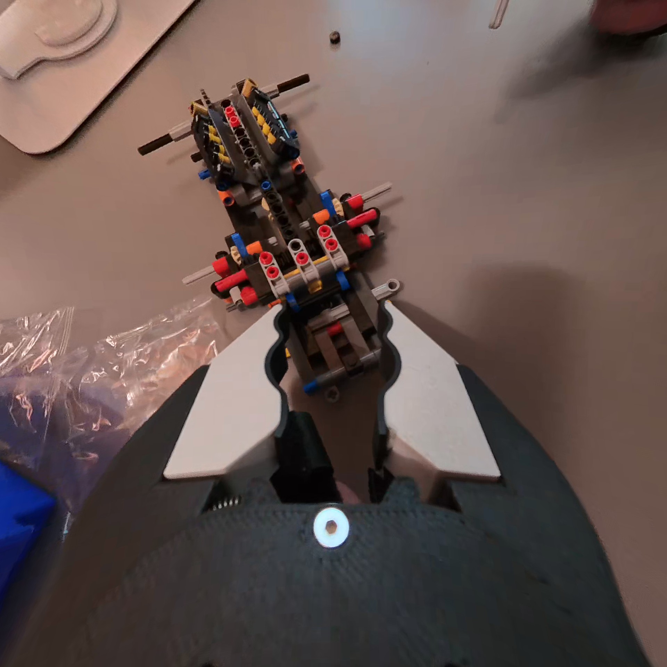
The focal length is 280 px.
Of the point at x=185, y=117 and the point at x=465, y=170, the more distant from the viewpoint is the point at x=185, y=117.
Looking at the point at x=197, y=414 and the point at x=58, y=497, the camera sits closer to the point at x=197, y=414.
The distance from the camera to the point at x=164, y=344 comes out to 17.5 cm.
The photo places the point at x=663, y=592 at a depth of 12.2 cm.
